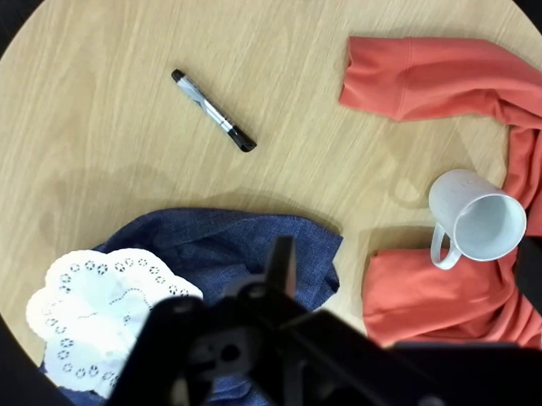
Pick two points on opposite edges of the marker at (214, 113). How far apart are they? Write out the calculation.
True span ≈ 13.9 cm
Opposite edges: (173, 71), (251, 150)
Apparent span = √((251 − 173)² + (150 − 71)²) = 111 px
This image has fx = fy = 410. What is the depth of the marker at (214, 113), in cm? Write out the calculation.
Depth = focal length × true span ÷ apparent span = 410 × 13.9 ÷ 111 = 51.3 cm
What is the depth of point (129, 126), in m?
0.56
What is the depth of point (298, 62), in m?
0.55
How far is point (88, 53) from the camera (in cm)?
52.9
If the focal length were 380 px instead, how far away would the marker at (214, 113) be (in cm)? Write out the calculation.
Depth = focal length × true span ÷ apparent span = 380 × 13.9 ÷ 111 = 47.6 cm
